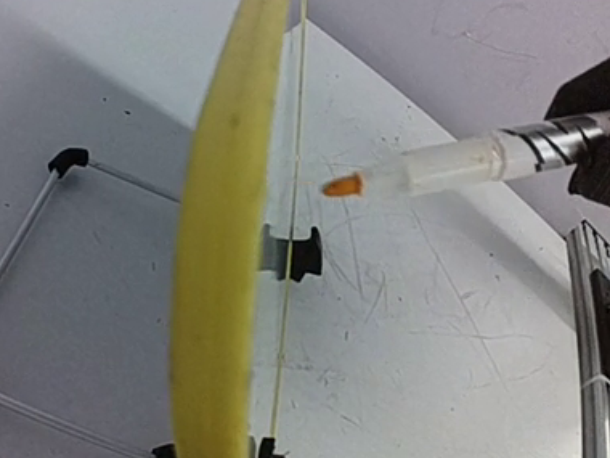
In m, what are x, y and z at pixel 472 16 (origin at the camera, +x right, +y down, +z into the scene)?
(0.222, -0.268, 0.650)

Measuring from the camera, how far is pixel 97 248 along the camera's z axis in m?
0.280

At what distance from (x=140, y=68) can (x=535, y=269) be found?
1.516 ft

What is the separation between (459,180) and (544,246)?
1.987ft

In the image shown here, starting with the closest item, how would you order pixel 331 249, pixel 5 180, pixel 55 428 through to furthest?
1. pixel 55 428
2. pixel 5 180
3. pixel 331 249

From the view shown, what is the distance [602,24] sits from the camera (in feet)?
1.943

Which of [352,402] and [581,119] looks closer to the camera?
[581,119]

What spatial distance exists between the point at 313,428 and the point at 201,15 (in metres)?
0.426

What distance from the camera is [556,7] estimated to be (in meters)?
0.605

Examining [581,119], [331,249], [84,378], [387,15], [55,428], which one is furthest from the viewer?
[387,15]

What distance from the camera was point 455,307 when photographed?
43.8 centimetres

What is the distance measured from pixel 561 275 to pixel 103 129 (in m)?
0.540

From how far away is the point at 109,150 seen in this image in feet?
1.089

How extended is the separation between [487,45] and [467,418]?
491 mm

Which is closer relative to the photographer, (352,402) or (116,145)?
(352,402)

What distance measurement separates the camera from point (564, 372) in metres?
0.480

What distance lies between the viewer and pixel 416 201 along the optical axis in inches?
20.37

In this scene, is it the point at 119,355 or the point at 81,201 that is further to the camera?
the point at 81,201

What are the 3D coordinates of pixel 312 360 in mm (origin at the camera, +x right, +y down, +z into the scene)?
(5, 77, 316)

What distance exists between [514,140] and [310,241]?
9.69 inches

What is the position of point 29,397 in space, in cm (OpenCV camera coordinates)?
(-11.7, 7.5, 20.9)

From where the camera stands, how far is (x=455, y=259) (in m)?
0.487

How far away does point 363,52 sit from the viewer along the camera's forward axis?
722mm
